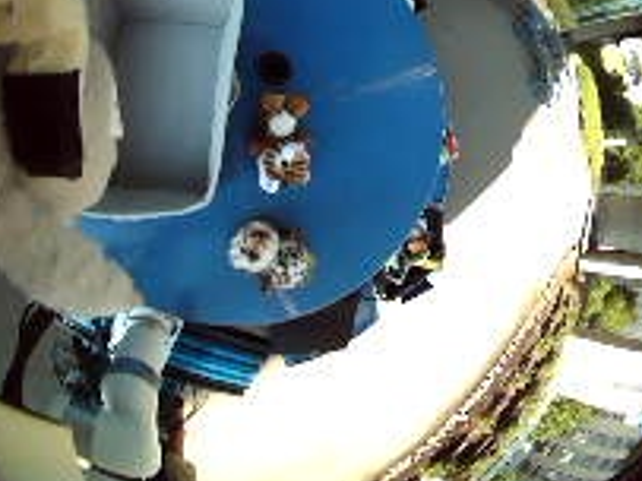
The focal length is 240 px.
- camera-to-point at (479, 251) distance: 2.30 m.
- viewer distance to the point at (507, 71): 2.12 m.
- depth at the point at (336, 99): 0.45 m.
